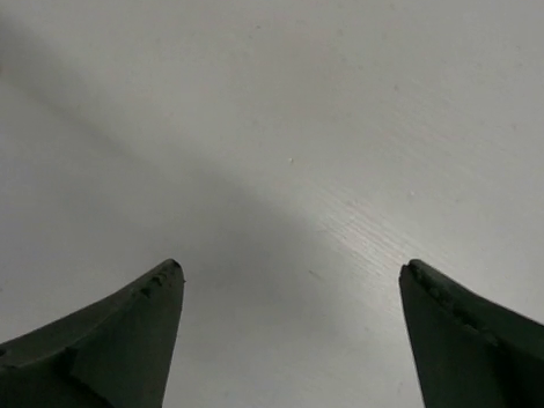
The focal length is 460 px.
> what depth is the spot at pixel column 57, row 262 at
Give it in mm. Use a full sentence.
The camera depth at the spot at pixel column 57, row 262 is 331 millimeters.
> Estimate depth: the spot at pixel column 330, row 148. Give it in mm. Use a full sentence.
From where the picture was taken, the spot at pixel column 330, row 148 is about 324 millimeters away.
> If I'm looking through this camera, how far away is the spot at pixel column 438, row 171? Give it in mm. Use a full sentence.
Along the camera's viewing axis, the spot at pixel column 438, row 171 is 318 millimeters out.
